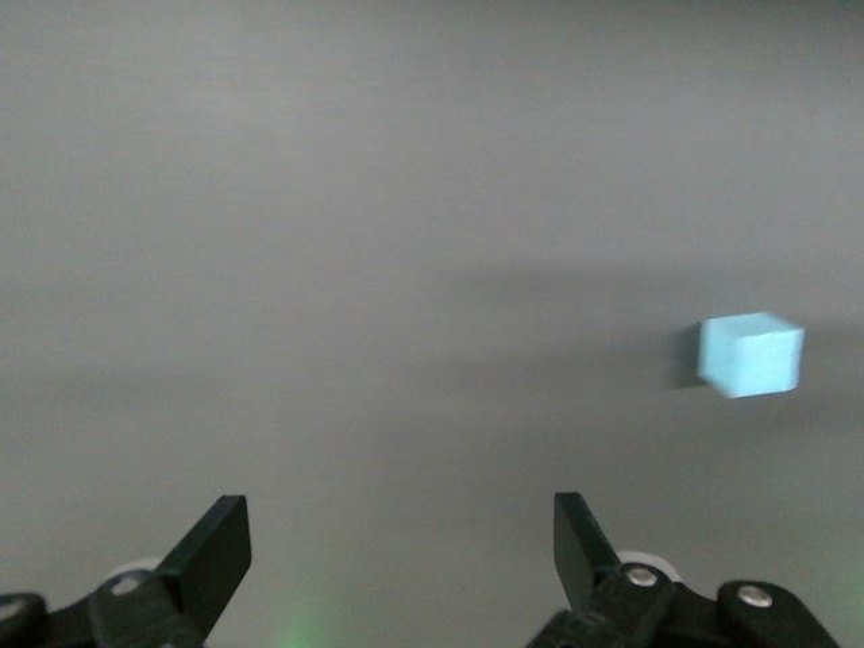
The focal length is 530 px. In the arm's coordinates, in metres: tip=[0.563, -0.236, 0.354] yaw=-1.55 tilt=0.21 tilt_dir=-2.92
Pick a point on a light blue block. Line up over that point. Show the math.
Light blue block: at (748, 351)
Spot straight below the gripper: (409, 288)
Offset right in the picture ≈ 0.315 m
Offset up in the picture ≈ -0.058 m
Picture right, in the arm's axes = (cos(yaw), sin(yaw)) = (cos(-1.55), sin(-1.55)) = (0.021, -1.000)
Picture up, in the arm's axes = (-sin(yaw), cos(yaw)) = (1.000, 0.021)
Move = offset right × picture right + offset up × picture up = 0.315 × (0.021, -1.000) + (-0.058) × (1.000, 0.021) = (-0.051, -0.316) m
Target = tip + move = (0.563, -0.236) + (-0.051, -0.316) = (0.512, -0.552) m
Length of the move = √((-0.051)² + (-0.316)²) = 0.320 m
Already lined up (within 0.02 m)? 0.320 ≥ 0.02, so no
